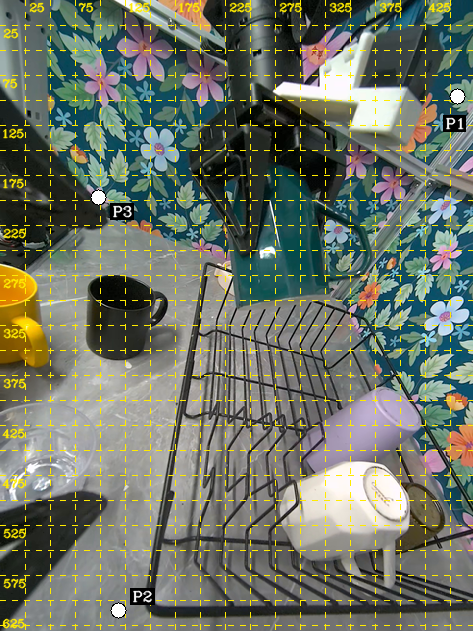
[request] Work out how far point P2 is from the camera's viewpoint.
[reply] That's 192 millimeters.
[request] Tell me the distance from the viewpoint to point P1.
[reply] It's roughly 684 millimeters from the lens.
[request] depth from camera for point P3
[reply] Roughly 806 millimeters.
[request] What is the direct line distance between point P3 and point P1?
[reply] It's about 861 millimeters.
